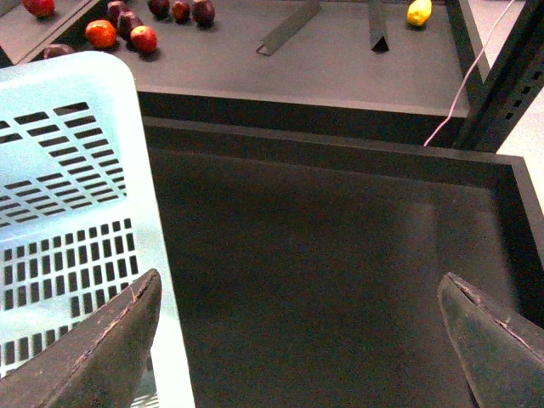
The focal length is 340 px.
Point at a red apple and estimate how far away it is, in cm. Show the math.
Location: (142, 36)
Edges: (144, 25), (144, 53)
Size in the image = 53 - 25 = 28 px
Actual size ≈ 7.9 cm
Distance from the camera = focal length × actual size / size in the image = 340 × 7.9 / 28 = 95.9 cm
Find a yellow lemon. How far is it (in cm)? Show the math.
Location: (420, 16)
Edges: (407, 13), (430, 13)
Size in the image = 430 - 407 = 23 px
Actual size ≈ 6.5 cm
Distance from the camera = focal length × actual size / size in the image = 340 × 6.5 / 23 = 96.1 cm
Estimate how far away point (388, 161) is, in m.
0.662
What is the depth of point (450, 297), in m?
0.093
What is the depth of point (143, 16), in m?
1.181
